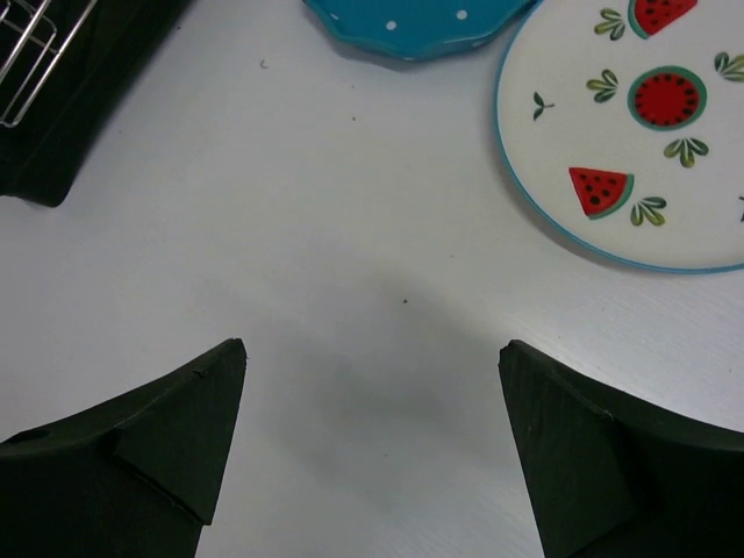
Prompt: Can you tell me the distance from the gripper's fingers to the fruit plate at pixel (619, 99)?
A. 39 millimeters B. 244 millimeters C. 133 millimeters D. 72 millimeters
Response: B.

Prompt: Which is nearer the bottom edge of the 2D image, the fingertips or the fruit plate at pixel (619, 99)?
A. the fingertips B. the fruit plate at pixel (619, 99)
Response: A.

